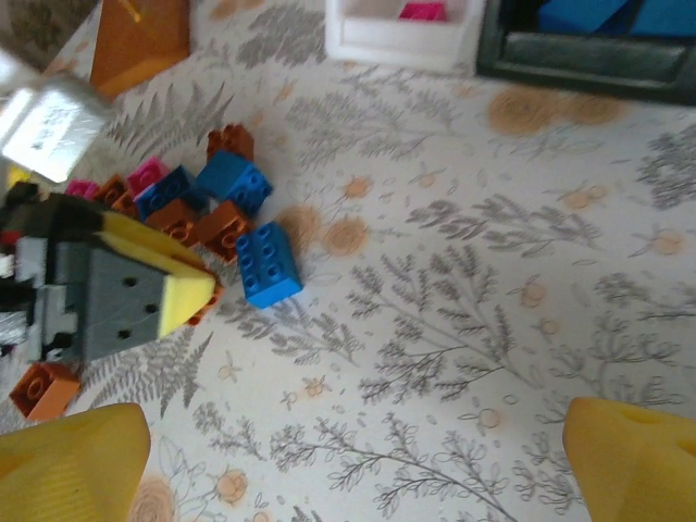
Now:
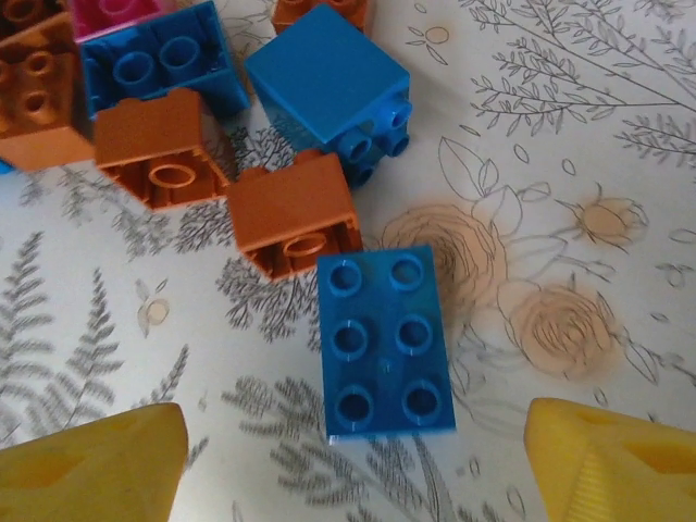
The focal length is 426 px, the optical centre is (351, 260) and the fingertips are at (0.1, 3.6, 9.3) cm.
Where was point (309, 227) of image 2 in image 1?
[224, 227]
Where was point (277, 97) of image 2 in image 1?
[208, 189]
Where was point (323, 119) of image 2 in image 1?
[223, 189]
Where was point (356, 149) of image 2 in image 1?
[239, 195]
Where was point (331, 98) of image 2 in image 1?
[225, 181]
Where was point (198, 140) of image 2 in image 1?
[182, 214]
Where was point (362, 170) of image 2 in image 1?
[251, 204]
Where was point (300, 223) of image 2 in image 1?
[220, 227]
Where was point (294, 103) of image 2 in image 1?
[213, 188]
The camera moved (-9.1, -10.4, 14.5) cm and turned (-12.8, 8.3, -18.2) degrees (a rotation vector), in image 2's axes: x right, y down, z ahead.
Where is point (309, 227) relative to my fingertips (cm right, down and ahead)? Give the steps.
Same point in image 1: (224, 227)
Lens distortion: small
With the camera's turn undone = (224, 227) rotated by (12.8, -8.3, 18.2) degrees = (180, 71)
Shift in y = 71 − 227 = -156 px
Pixels from centre = 71 − 260 = -189 px
Depth = (focal length × move down − pixels from centre × move ahead) ÷ shift = (426 × (-10.4) − (-189) × 14.5) ÷ (-156) = (-4430.4 − (-2740.5)) ÷ (-156) = -1689.9 ÷ (-156) = 10.8 cm
Right of the camera = (x − centre x) × depth ÷ focal length = (309 − 351) × 10.8 ÷ 426 = -1.1 cm
Down from the camera = (y − centre y) × depth ÷ focal length = (227 − 260) × 10.8 ÷ 426 = -0.8 cm
From the fingertips = (right, down, depth) − fingertips = (-1.1, -0.8, 10.8) − (0.1, 3.6, 9.3) = (-1.2, -4.4, 1.5) cm
If I closed now, would that point be between the fingertips? no
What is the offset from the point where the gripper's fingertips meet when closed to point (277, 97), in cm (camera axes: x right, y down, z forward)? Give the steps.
Same point in image 1: (208, 189)
Lens distortion: small
With the camera's turn undone = (208, 189) rotated by (12.8, -8.3, 18.2) degrees = (172, 20)
Shift in x = 172 − 277 = -105 px
Pixels from centre = 172 − 351 = -179 px
Depth = (focal length × move right − pixels from centre × move ahead) ÷ shift = (426 × (-9.1) − (-179) × 14.5) ÷ (-105) = (-3876.6 − (-2595.5)) ÷ (-105) = -1281.1 ÷ (-105) = 12.2 cm
Right of the camera = (x − centre x) × depth ÷ focal length = (277 − 351) × 12.2 ÷ 426 = -2.1 cm
Down from the camera = (y − centre y) × depth ÷ focal length = (97 − 260) × 12.2 ÷ 426 = -4.7 cm
From the fingertips = (right, down, depth) − fingertips = (-2.1, -4.7, 12.2) − (0.1, 3.6, 9.3) = (-2.2, -8.3, 2.9) cm
If I closed now, would that point be between the fingertips? no
